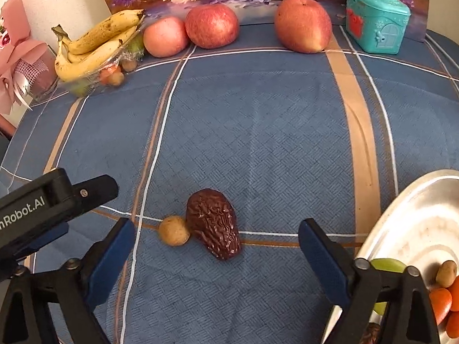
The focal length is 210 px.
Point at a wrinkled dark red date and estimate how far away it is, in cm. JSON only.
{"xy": [214, 224], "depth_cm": 14.1}
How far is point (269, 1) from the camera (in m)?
0.243
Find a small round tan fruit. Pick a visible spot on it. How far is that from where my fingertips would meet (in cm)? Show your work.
Where the fingertips would meet: at (217, 219), depth ≈ 12.9 cm
Small round tan fruit: at (174, 230), depth ≈ 15.3 cm
Forward = object depth - fingertip depth = 15.3 - 12.9 = 2.4 cm
Right of the fingertips ≈ -3.2 cm
Down from the fingertips ≈ 1.7 cm
Total distance = √(forward² + right² + down²) = √(2.4² + (-3.2)² + 1.7²) = 4.3 cm
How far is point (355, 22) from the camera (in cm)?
18.7
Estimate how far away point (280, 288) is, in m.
0.129
